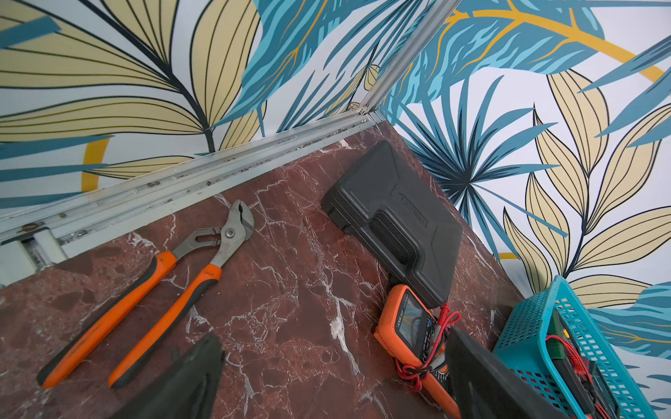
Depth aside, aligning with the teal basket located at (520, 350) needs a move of 304 millimeters right and 278 millimeters down.
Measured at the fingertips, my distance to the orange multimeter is 250 millimeters.
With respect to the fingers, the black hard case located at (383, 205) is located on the right.
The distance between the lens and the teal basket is 383 millimeters.
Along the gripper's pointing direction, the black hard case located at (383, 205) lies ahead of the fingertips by 259 millimeters.
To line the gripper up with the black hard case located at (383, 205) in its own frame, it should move 74 millimeters right and 70 millimeters down.
